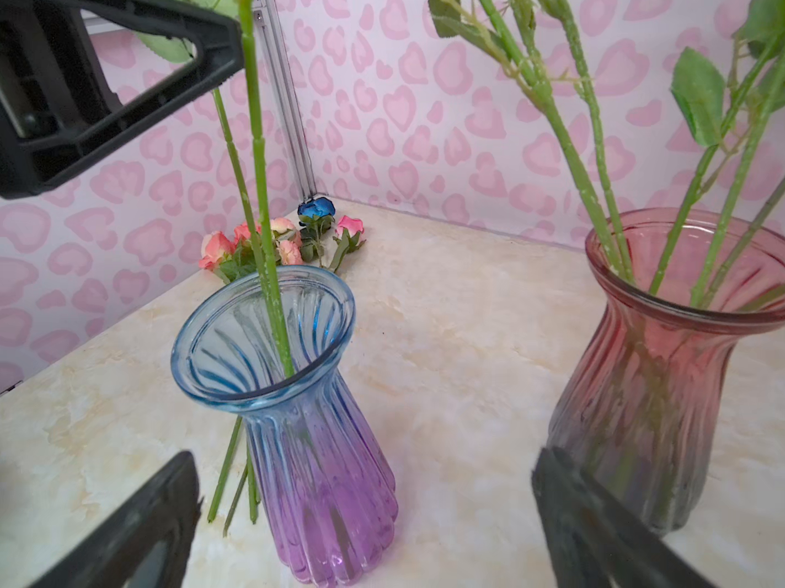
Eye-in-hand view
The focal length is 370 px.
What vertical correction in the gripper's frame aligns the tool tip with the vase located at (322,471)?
Down: 122 mm
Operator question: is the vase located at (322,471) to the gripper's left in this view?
Yes
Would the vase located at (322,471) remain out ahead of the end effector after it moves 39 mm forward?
Yes
